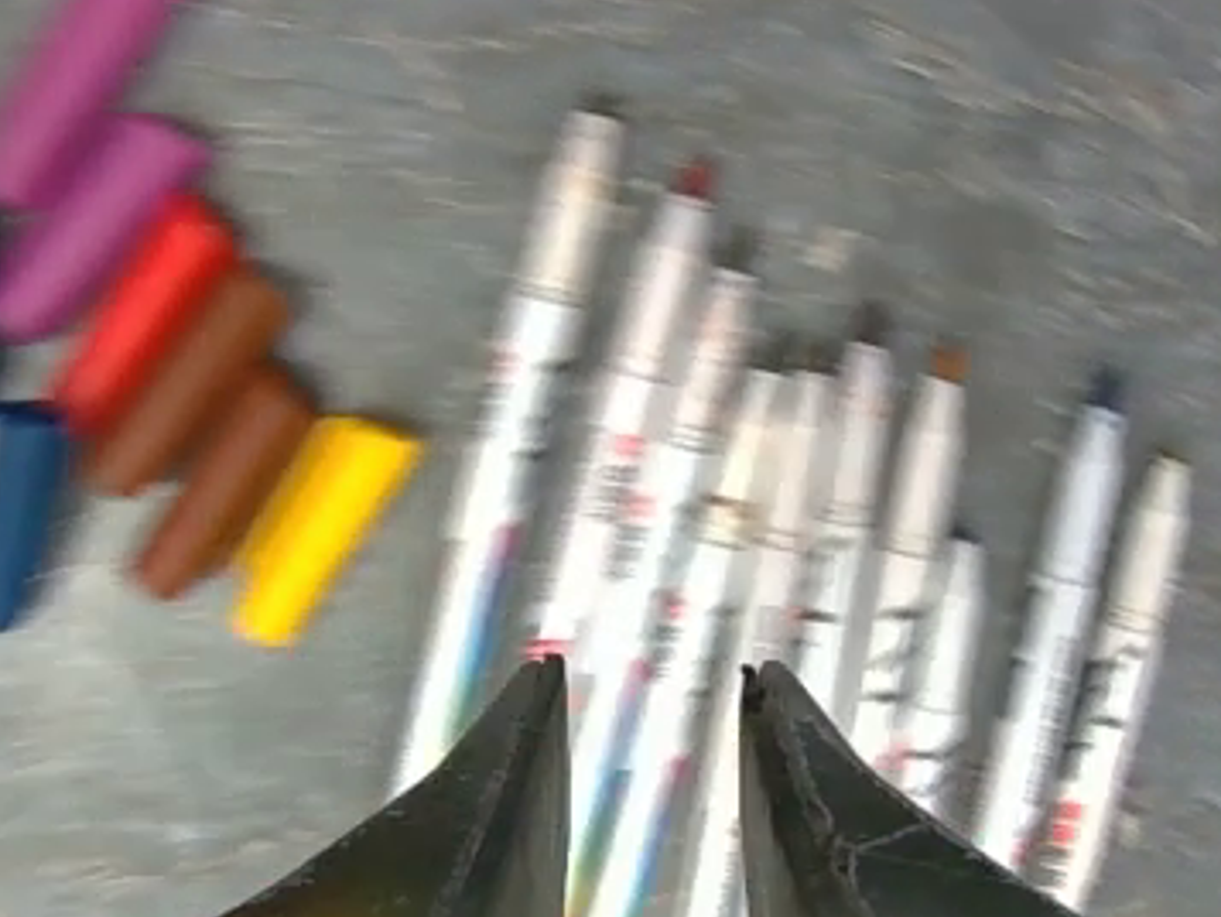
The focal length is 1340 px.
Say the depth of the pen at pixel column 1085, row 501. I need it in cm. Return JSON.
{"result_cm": 22.6}
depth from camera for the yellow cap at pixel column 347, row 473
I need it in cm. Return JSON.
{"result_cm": 21.2}
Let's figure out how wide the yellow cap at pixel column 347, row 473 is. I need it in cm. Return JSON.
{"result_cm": 1.5}
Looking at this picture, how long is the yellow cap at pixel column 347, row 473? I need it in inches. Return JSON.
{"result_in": 1.6}
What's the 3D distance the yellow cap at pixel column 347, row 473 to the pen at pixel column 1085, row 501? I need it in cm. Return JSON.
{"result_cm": 12.3}
